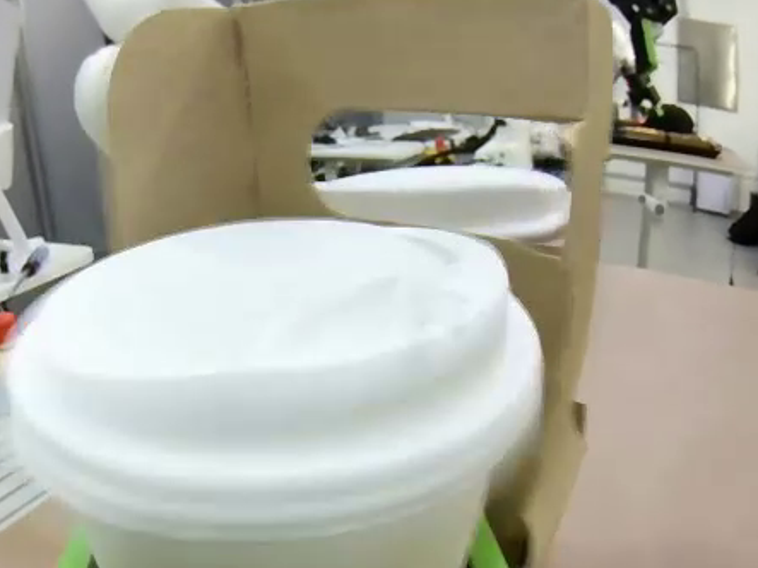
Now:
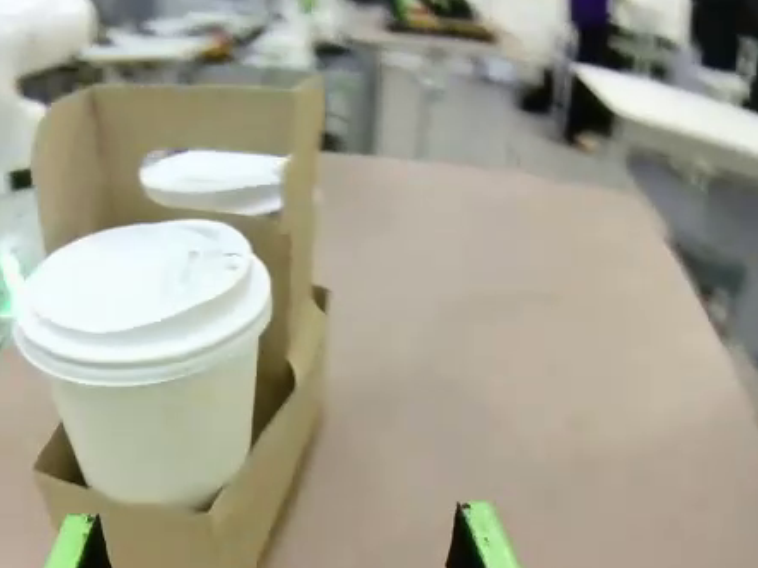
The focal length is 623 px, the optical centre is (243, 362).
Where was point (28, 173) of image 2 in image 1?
hidden
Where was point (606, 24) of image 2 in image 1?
out of view
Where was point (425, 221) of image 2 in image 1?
[669, 332]
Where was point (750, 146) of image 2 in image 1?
out of view
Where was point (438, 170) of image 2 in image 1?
[679, 277]
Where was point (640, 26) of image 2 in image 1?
out of view
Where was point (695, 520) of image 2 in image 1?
out of view
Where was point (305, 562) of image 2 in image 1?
out of view
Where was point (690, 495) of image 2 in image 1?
out of view
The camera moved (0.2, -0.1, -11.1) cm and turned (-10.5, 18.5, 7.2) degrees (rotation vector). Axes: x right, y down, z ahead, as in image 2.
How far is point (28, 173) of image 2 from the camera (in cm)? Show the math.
Match in image 1: hidden, so can't triangulate
Depth ≈ 67.1 cm
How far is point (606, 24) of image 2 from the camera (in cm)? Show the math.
Match in image 1: out of view, so can't triangulate
Depth ≈ 306.1 cm
